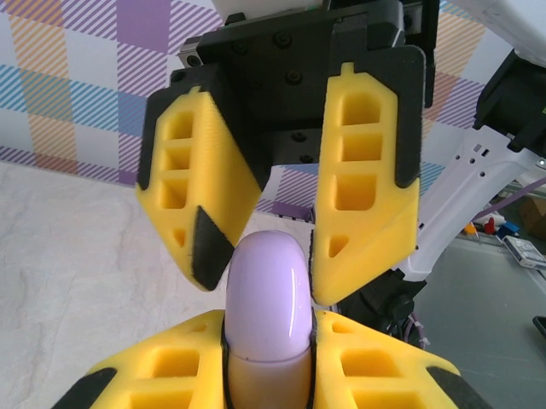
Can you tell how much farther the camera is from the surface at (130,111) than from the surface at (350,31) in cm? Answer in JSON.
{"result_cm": 56}
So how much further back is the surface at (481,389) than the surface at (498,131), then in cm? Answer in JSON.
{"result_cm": 14}
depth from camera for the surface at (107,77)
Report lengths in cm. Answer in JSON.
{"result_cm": 62}
